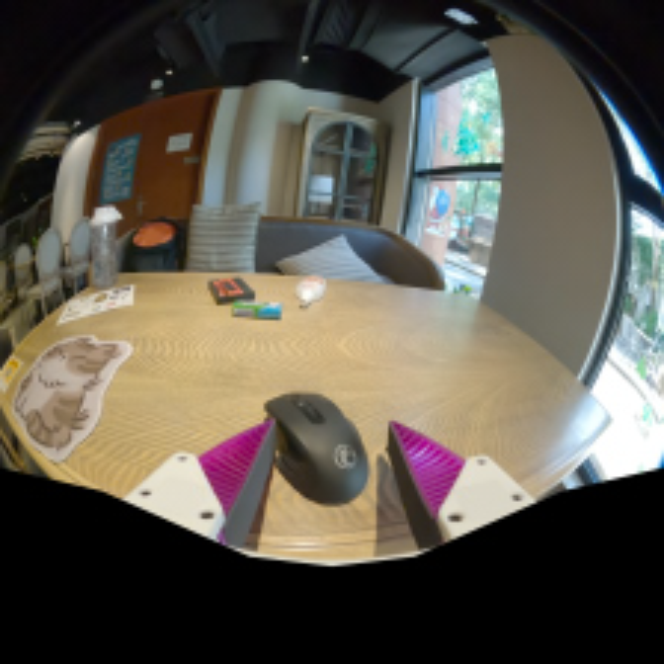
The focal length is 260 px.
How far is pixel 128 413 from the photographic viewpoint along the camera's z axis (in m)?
0.196

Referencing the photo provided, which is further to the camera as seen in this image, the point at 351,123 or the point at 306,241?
the point at 351,123

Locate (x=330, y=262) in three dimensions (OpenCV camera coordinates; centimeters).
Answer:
(-1.0, -36.9, 136.3)

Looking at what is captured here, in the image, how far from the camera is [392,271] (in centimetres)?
153.9

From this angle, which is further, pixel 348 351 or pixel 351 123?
pixel 351 123

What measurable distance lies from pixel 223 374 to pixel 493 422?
1.083ft

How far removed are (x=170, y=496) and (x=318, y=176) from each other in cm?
263.4

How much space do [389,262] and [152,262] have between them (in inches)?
54.90

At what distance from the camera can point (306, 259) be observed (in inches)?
54.80

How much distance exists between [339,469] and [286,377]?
0.154 meters

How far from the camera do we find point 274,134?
2067mm

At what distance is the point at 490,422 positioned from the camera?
0.830 ft

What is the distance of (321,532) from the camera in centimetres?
14.0

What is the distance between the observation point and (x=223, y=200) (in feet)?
7.956

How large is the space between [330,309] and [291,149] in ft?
8.586

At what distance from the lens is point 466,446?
221 mm

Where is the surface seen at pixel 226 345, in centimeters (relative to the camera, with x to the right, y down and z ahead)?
(-14.9, 2.0, 34.6)

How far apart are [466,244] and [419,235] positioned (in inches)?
25.96

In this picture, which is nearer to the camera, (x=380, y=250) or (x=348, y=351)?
(x=348, y=351)

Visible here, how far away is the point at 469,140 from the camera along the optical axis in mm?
1247

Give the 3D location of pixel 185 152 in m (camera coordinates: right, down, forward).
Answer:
(-1.665, -2.019, 2.019)

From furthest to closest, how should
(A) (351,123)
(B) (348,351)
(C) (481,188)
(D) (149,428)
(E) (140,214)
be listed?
(E) (140,214)
(A) (351,123)
(C) (481,188)
(B) (348,351)
(D) (149,428)

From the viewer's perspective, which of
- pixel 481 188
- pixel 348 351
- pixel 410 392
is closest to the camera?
pixel 410 392
